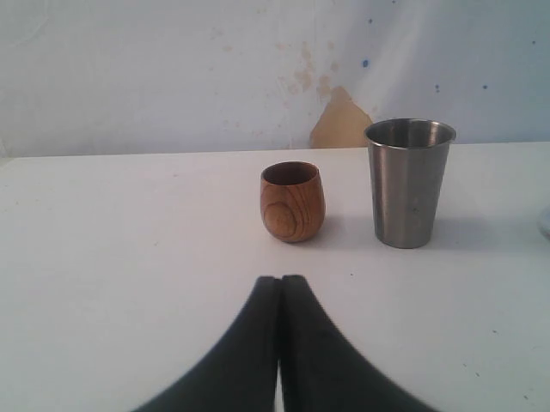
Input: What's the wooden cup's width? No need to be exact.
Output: To grasp the wooden cup, the gripper must open about 7 centimeters.
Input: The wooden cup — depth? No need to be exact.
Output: The camera sees the wooden cup at a depth of 44 centimeters.
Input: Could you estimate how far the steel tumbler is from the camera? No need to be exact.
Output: Along the camera's viewing axis, the steel tumbler is 41 centimeters out.
